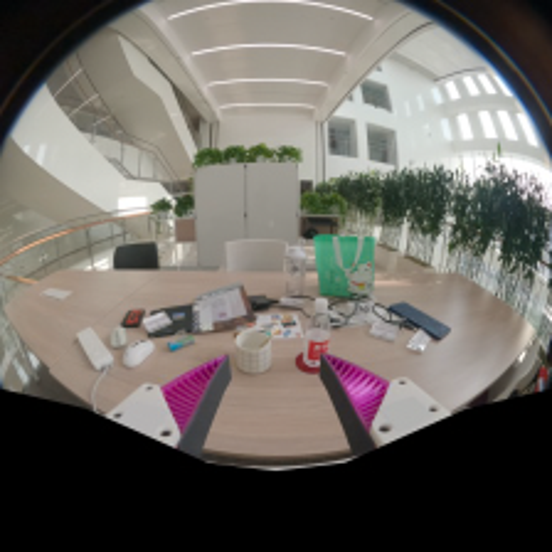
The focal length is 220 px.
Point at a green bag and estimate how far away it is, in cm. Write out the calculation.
Pixel: (343, 262)
Edges: (343, 237), (343, 294)
Size in the image = 294 - 237 = 57 px
Real size ≈ 23.6 cm
Depth = focal length * real size / size in the image = 220 * 23.6 / 57 = 91.1 cm
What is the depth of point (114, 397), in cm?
31.9
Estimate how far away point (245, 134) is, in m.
6.25
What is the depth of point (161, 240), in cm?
351.8
